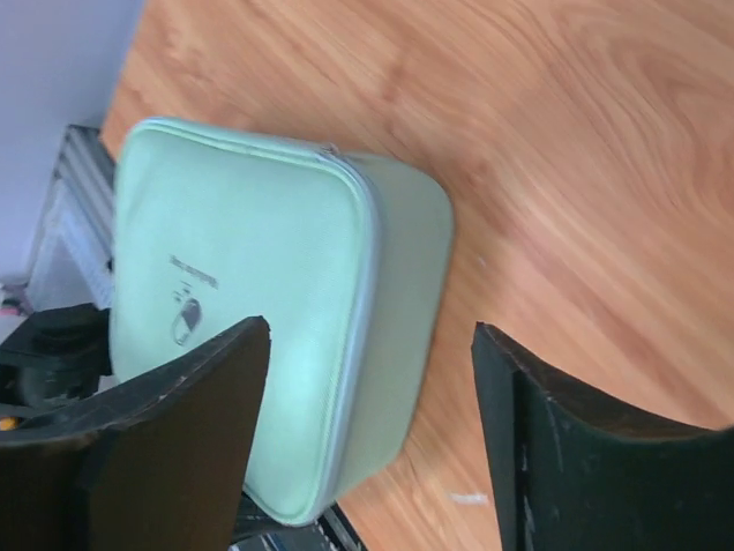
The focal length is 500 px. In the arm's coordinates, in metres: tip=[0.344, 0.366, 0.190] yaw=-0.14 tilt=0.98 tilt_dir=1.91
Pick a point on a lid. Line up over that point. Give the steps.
Lid: at (248, 218)
Where the gripper would land: (549, 289)
Error right in the picture ≈ -0.153 m
Error up in the picture ≈ 0.043 m
Picture right, in the arm's axes = (cos(yaw), sin(yaw)) = (cos(-0.14), sin(-0.14)) = (0.990, -0.140)
Picture up, in the arm's axes = (-sin(yaw), cos(yaw)) = (0.140, 0.990)
Move = error right × picture right + error up × picture up = -0.153 × (0.990, -0.140) + 0.043 × (0.140, 0.990) = (-0.145, 0.064) m
Goal = tip + move = (0.344, 0.366) + (-0.145, 0.064) = (0.199, 0.430) m
Distance to move = √((-0.145)² + 0.064²) = 0.158 m
Lined up before moving (within 0.02 m)? 0.158 ≥ 0.02, so no
